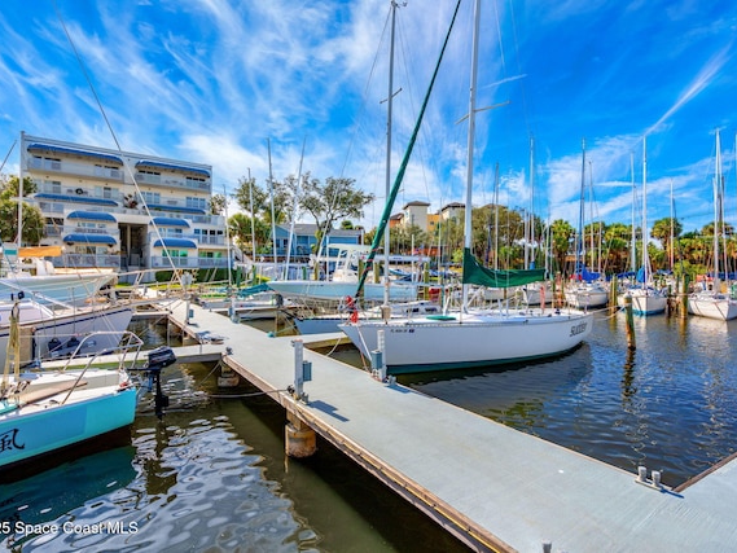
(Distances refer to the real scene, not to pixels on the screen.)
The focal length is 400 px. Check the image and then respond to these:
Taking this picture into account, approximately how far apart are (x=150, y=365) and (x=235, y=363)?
247 cm

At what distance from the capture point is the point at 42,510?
600cm

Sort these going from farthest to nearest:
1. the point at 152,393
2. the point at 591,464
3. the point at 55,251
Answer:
the point at 55,251 → the point at 152,393 → the point at 591,464

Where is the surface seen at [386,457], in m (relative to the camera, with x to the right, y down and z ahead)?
(0.26, 2.53, 5.59)

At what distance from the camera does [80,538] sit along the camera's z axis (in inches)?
212

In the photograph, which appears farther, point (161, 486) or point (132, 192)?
point (132, 192)

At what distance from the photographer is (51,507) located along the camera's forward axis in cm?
609

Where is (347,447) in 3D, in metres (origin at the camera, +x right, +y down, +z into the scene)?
(-0.31, 2.60, 6.09)

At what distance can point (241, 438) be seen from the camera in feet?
28.1

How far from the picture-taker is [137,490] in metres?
6.55

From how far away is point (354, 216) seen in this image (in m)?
57.2

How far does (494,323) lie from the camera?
43.1ft

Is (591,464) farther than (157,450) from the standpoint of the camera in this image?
No

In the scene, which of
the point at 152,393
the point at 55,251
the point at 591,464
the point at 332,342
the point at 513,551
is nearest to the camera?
the point at 513,551

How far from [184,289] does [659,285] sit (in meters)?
43.9

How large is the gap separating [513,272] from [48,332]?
15.0 m

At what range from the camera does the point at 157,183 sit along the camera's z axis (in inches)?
1904

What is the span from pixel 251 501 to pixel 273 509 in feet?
1.36

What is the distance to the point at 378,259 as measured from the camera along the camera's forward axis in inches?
932

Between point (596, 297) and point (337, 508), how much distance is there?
35614 millimetres

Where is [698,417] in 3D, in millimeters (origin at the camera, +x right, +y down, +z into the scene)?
(8074, 3450, 9615)

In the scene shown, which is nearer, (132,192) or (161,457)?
(161,457)

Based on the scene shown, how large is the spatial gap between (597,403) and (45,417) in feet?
40.3
